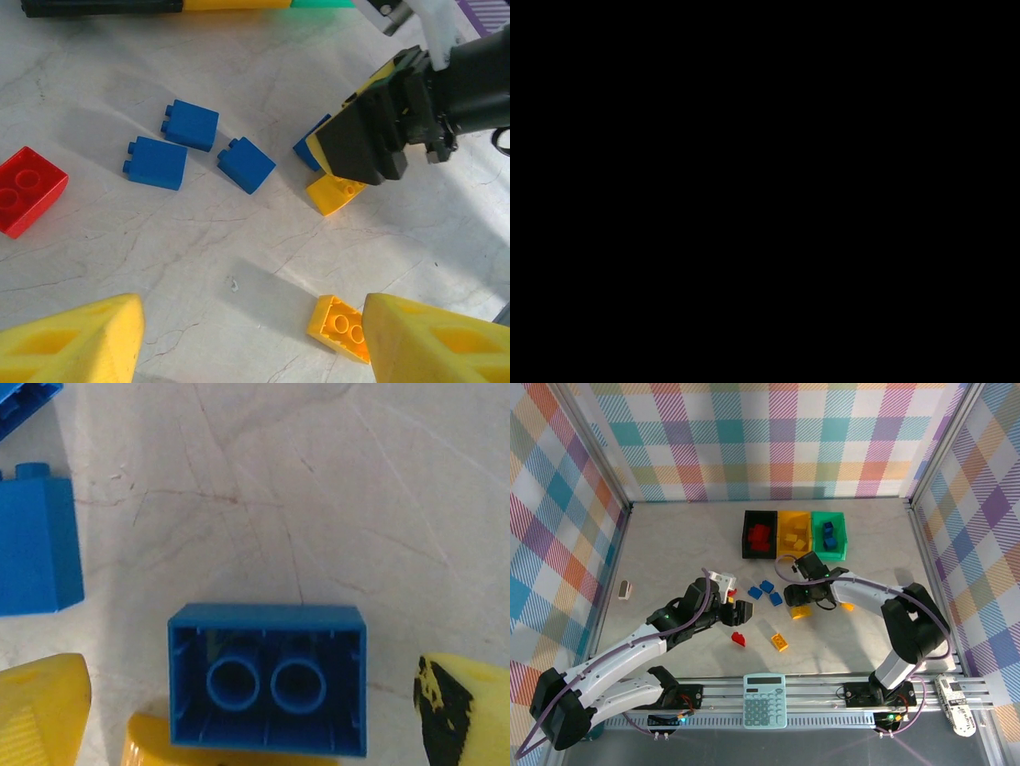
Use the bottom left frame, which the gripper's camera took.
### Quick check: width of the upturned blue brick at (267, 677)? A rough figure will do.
47mm

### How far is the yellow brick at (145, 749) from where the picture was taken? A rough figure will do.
117mm

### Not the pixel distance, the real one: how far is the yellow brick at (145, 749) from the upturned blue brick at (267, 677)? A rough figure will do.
40mm

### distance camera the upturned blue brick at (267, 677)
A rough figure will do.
112mm

